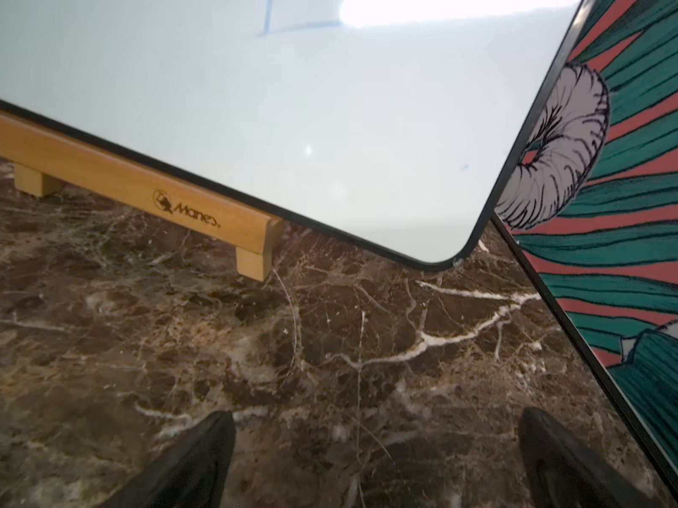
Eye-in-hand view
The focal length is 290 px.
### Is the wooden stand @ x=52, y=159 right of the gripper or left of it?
left

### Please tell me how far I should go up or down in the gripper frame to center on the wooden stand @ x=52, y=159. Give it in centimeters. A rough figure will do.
6 centimetres up

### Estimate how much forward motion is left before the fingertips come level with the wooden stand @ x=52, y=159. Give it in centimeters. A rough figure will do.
10 centimetres

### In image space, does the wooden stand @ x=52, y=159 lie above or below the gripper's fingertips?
above

